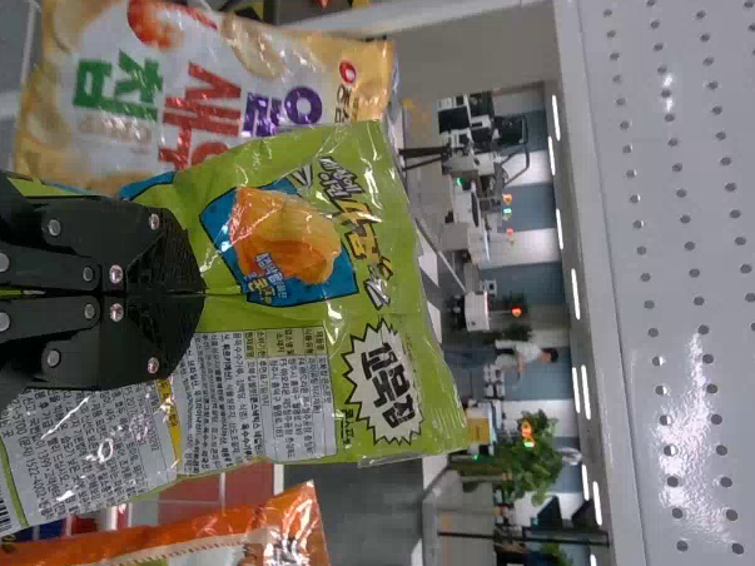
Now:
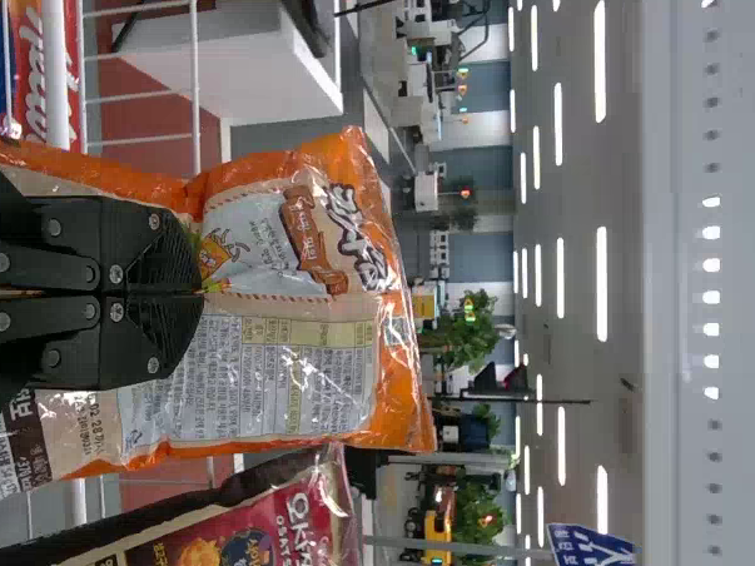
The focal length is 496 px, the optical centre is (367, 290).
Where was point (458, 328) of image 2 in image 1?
[517, 453]
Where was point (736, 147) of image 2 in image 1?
[702, 527]
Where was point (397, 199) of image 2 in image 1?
[447, 318]
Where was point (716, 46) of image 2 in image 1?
[669, 429]
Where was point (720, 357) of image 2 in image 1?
out of view
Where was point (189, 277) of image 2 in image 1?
on the gripper
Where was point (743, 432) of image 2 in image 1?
out of view
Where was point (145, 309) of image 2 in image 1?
on the gripper
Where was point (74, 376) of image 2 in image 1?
on the gripper
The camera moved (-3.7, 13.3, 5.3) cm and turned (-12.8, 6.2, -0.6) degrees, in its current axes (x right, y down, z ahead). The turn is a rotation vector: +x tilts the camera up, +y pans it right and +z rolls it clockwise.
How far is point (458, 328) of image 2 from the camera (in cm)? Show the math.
Match in image 1: (517, 453)
Lens distortion: small
Without the rotation = (517, 453) rotated by (12.8, -6.2, 0.6) degrees = (453, 335)
Parallax in y = 335 − 328 = 7 px, too small to triangulate
Depth by eye ≈ 762.8 cm
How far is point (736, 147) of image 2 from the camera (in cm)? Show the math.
Match in image 1: (702, 527)
Lens distortion: small
Without the rotation = (702, 527) rotated by (12.8, -6.2, 0.6) degrees = (607, 395)
Parallax in y = 395 − 147 = 248 px
Pixels from centre = 395 − 290 = 105 px
Depth = (focal length × move down − pixels from centre × move ahead) ÷ parallax = (496 × 13.3 − 105 × 5.3) ÷ 248 = (6596.8 − 556.5) ÷ 248 = 6040.3 ÷ 248 = 24.4 cm
